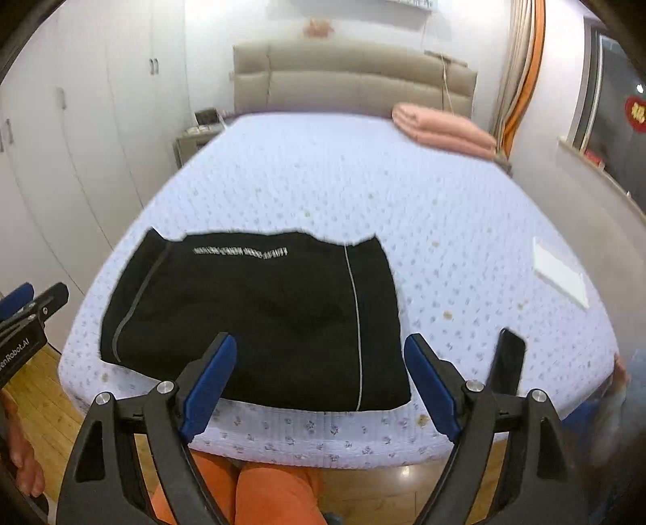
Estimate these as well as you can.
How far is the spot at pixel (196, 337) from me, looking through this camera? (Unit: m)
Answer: 0.302 m.
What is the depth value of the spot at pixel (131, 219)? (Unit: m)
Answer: 1.214 m.
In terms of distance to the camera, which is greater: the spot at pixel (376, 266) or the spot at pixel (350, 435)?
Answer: The spot at pixel (376, 266).
